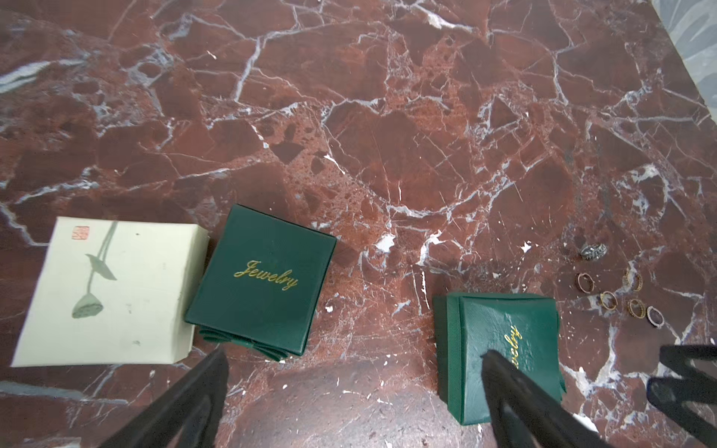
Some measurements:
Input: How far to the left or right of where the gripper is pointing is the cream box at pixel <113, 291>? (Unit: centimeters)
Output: left 16.1
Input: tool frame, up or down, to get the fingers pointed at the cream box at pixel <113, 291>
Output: down
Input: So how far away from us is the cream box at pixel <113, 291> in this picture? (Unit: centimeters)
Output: 16.6
